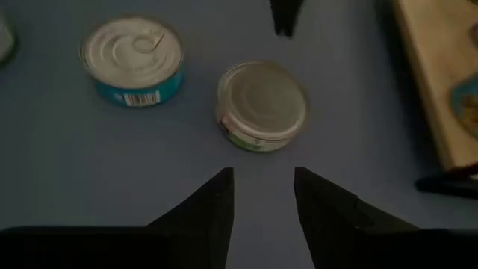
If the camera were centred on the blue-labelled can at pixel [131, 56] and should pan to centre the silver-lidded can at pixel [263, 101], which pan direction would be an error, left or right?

Left.

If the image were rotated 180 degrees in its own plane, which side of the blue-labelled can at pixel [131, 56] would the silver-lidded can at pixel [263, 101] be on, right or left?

Left.

